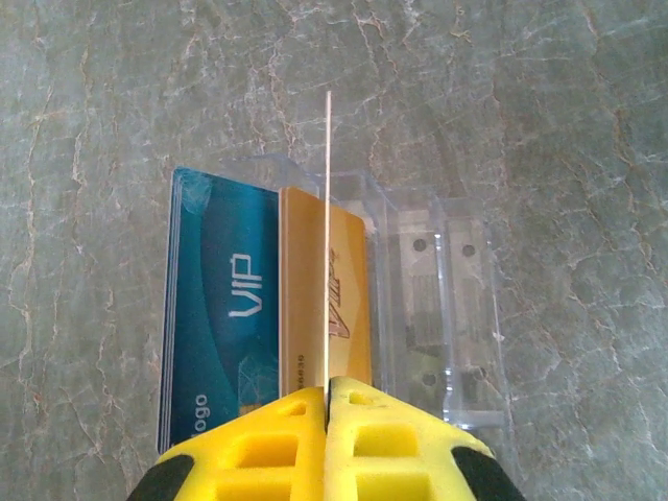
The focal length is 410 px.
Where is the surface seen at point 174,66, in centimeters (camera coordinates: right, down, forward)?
(-10.6, -12.7, 28.0)

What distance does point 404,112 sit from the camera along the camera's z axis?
23.6 centimetres

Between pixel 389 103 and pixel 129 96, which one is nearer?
pixel 389 103

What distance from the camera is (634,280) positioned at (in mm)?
193

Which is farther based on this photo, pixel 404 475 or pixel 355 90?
pixel 355 90

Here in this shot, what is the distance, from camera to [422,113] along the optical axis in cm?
23.3

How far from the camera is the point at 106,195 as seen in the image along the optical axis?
0.889 ft

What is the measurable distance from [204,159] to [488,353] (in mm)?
200

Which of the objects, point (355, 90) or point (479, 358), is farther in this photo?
point (355, 90)

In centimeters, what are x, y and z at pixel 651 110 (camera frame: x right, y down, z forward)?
(16.4, -7.2, 20.7)

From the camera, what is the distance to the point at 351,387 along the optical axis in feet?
0.281

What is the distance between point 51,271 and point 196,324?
20.8 centimetres

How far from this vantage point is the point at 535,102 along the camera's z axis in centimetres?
22.0

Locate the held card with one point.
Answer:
(328, 167)

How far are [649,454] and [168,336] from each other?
20.7 centimetres

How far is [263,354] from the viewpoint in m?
0.133

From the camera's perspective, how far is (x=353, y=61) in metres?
0.250

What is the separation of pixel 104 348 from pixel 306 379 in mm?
178
